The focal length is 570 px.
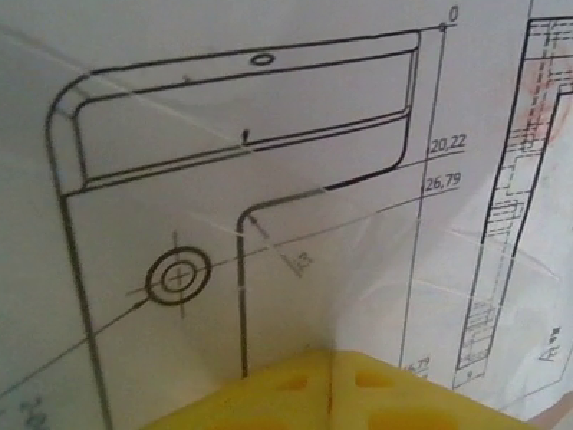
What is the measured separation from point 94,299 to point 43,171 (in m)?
0.02

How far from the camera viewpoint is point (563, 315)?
0.440 ft

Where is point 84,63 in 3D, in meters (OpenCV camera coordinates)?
(-0.018, -0.014, 0.051)

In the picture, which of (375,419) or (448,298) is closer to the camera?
(375,419)

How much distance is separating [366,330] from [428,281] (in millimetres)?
13

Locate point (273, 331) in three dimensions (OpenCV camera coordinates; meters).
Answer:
(-0.002, 0.017, 0.083)

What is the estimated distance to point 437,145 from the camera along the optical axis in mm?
81

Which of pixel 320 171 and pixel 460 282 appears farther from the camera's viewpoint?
pixel 460 282

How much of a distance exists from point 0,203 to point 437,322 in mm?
76

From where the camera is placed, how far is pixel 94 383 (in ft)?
0.23

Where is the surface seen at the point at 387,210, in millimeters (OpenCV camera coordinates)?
(15, -1, 82)

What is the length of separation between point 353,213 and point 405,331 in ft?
0.10

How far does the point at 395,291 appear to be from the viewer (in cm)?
9.2

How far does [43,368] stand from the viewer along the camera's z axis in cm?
6.6

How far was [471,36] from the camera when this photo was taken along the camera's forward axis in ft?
0.24

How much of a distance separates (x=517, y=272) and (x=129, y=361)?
0.250ft

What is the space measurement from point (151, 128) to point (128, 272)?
0.057 feet

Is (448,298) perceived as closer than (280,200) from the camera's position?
No

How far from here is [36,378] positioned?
0.07 m

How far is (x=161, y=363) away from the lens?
7.4 cm

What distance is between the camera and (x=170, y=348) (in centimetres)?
7.4
